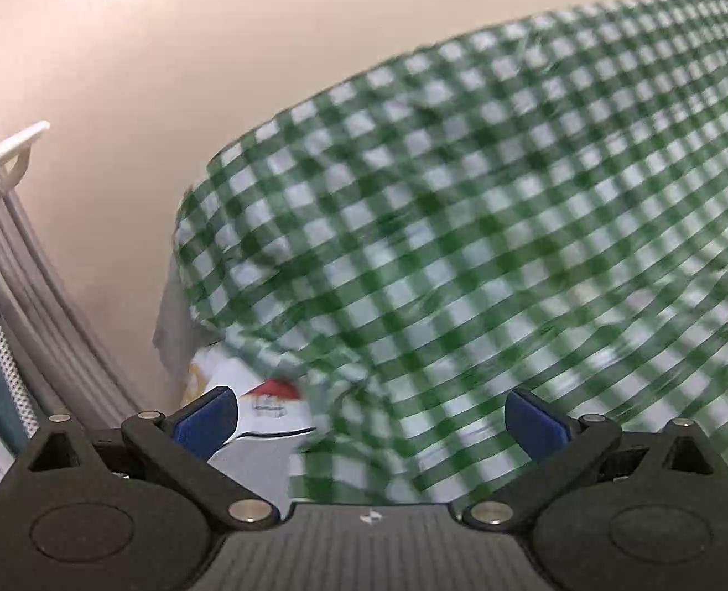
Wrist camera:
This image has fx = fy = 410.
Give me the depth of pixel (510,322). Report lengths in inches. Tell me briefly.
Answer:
Somewhere near 21.0 in.
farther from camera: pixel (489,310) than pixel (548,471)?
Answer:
Yep.
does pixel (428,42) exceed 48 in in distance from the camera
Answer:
Nope.
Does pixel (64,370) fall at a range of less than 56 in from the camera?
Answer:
Yep.
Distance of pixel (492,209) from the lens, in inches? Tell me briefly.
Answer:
Roughly 20.9 in.
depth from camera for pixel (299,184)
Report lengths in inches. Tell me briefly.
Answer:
Roughly 21.1 in from the viewpoint.
